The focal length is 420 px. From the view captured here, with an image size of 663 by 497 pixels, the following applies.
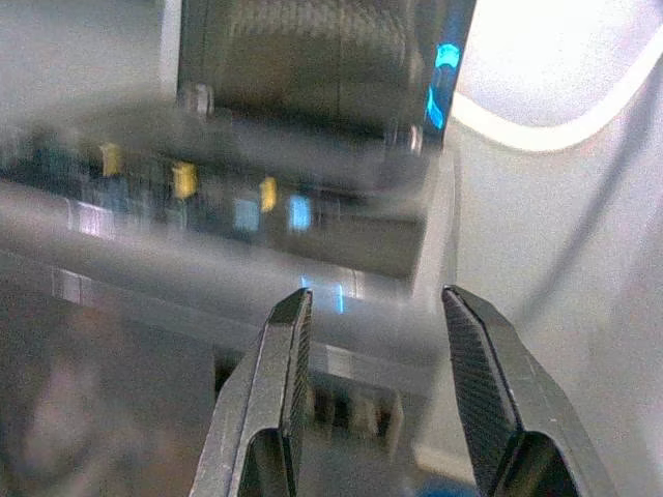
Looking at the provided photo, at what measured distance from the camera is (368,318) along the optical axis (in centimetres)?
24.6

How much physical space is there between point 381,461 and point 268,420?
24.5cm

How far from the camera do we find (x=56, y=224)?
308 millimetres

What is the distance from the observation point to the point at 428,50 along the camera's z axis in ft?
1.871

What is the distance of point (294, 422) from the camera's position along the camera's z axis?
7.4 cm

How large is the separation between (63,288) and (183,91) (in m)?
0.440

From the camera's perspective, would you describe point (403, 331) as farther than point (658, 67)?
No

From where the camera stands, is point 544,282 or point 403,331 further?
point 544,282

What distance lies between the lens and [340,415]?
10.81 inches

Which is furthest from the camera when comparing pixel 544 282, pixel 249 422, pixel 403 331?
pixel 544 282

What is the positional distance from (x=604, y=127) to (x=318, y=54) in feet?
1.492

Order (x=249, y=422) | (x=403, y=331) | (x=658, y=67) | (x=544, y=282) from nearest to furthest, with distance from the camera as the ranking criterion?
1. (x=249, y=422)
2. (x=403, y=331)
3. (x=658, y=67)
4. (x=544, y=282)

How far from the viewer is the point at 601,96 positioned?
2.062 ft

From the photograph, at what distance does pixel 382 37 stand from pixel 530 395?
597 mm

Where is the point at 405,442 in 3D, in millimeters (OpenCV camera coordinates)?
(47, 126, 267)

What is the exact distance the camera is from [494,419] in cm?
7.5

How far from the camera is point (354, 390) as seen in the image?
263mm

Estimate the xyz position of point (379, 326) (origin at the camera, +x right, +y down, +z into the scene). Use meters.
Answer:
(0.027, 0.046, 0.243)

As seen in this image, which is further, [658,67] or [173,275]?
[658,67]

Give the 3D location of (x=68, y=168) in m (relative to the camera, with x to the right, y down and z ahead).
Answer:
(-0.235, -0.070, 0.366)

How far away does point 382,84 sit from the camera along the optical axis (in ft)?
1.957

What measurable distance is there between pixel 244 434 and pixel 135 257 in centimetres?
25.3

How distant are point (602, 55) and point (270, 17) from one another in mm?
494
